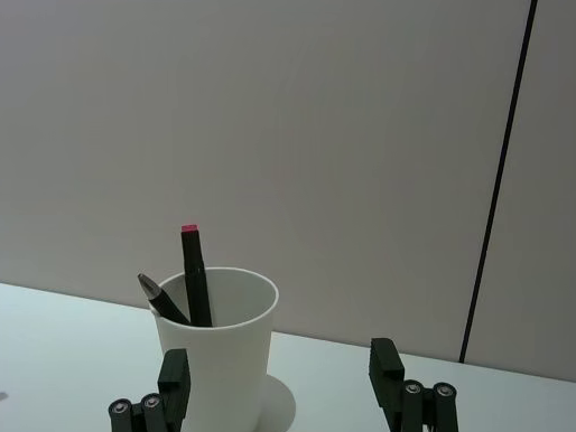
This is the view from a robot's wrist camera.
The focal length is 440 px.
The camera sees point <328, 104> at a depth of 0.379 m.
Point <518, 138> lies at roughly 0.349 m from the camera.
The distance of point <496, 82> from point <328, 104> is about 0.129 m.
